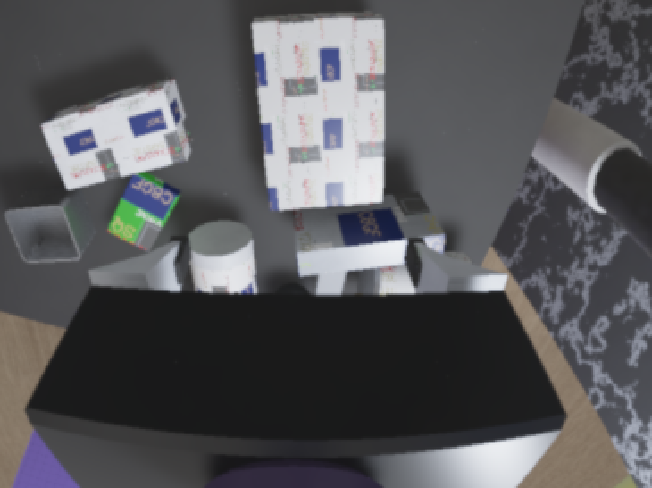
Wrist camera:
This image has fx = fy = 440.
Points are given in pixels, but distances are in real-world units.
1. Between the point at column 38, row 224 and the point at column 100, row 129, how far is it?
166 mm.
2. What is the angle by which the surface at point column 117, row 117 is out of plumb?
90°.
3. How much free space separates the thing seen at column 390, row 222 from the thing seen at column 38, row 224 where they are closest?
209 mm.
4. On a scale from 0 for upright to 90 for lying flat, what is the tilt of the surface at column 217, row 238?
0°.
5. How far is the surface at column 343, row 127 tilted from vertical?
90°.
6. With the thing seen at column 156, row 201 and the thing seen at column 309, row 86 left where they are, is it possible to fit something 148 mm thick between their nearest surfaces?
No.
